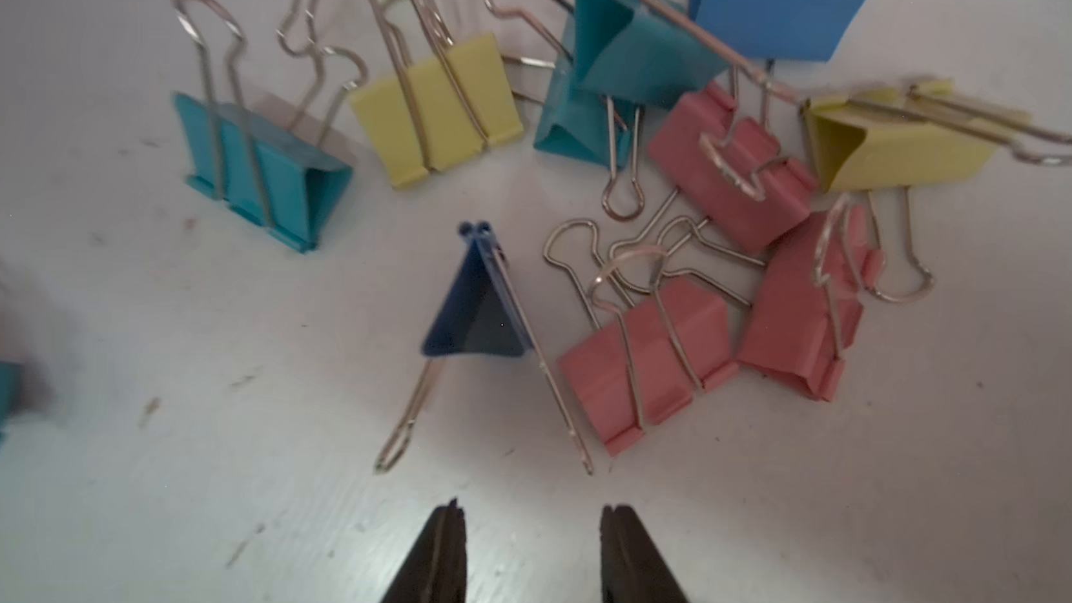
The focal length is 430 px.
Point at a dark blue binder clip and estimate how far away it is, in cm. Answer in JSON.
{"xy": [779, 10], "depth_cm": 14.6}
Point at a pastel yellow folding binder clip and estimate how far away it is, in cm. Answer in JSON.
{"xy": [435, 115], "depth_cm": 14.7}
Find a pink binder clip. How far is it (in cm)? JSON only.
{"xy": [655, 357], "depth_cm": 13.7}
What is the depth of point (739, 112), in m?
0.16
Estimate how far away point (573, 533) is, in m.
0.14
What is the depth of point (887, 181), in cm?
14.6
